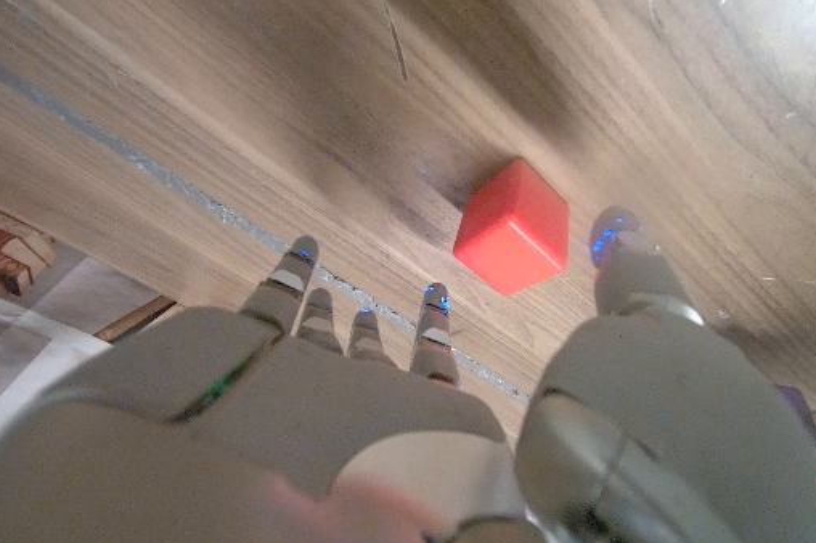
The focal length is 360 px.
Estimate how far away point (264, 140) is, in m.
0.214
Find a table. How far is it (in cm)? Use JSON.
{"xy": [236, 84], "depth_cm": 19.0}
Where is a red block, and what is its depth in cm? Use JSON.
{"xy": [513, 227], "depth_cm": 15.4}
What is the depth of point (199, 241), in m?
0.326
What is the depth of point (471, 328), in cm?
31.1
